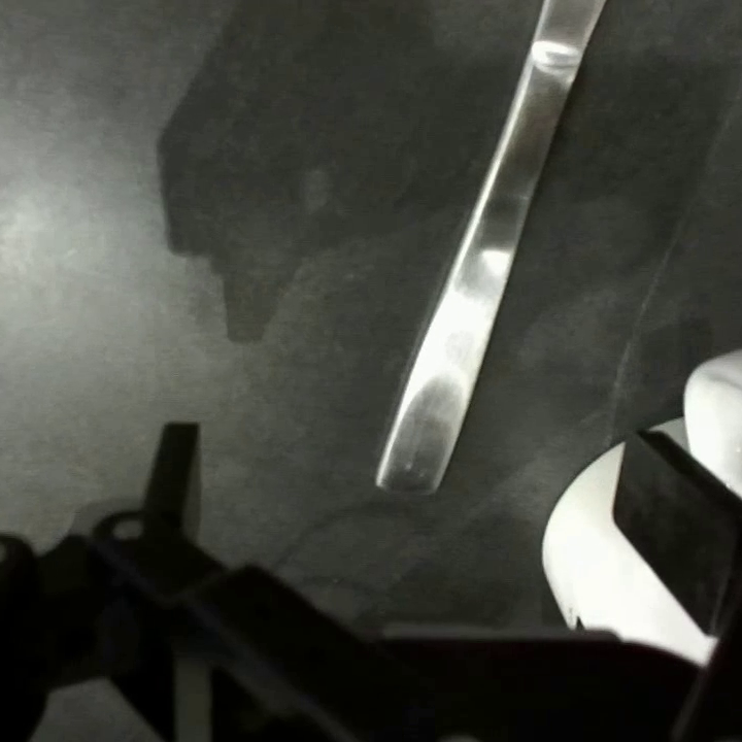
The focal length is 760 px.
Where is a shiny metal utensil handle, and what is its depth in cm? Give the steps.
Position in the image: (450, 353)
Edges: (464, 234), (514, 252)
Size in pixels = √((514 − 464)² + (252 − 234)²) = 53 px
Real size ≈ 1.3 cm
Depth = focal length × real size ÷ size in pixels = 760 × 1.3 ÷ 53 = 18.6 cm
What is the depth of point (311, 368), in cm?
19.5
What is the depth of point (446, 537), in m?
0.226
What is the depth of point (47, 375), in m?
0.194
